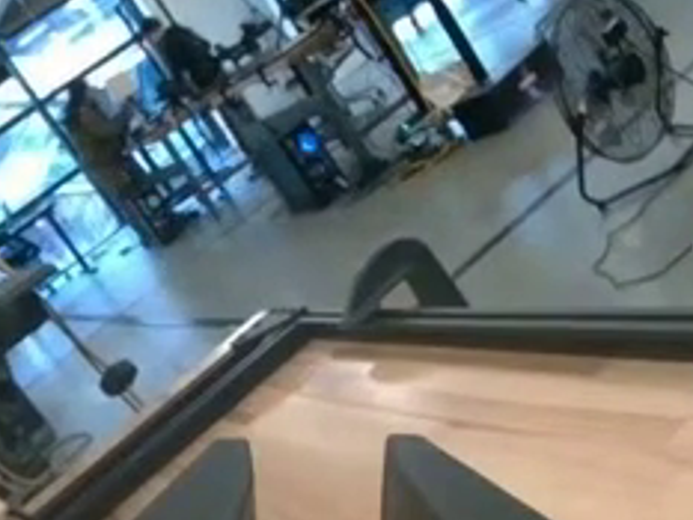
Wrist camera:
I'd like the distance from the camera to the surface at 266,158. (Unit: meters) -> approx. 5.305m
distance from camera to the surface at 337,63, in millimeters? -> approx. 5209mm
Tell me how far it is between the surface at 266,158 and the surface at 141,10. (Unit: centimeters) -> approx. 103.9cm
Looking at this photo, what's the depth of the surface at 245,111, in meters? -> approx. 5.247m
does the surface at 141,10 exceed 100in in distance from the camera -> yes
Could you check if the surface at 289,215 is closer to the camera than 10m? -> yes
